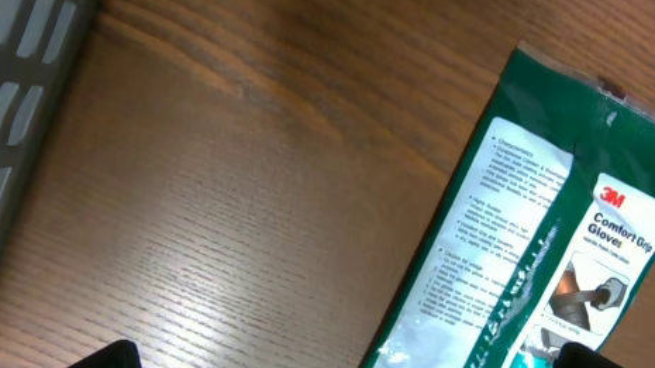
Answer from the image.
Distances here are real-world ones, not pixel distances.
1. Could you work out the distance between the spot at (107, 68) and the spot at (641, 306)? No need to be exact.
343 mm
2. What distance separates the spot at (624, 267) from the camera? No need to be exact.
260 mm
3. What's the camera's distance to the spot at (490, 69)? No need to be exact.
257 mm
4. how far away is the spot at (559, 312) from the camera in this shot
No need to be exact.
256 mm
5. I'd like the distance from the camera to the spot at (641, 306). No need to be exact.
278 mm
6. What's the depth to the spot at (107, 68)? No need to be exact.
242 mm
7. Please report the distance between the lens and the spot at (459, 295). No need to be exact.
256 mm
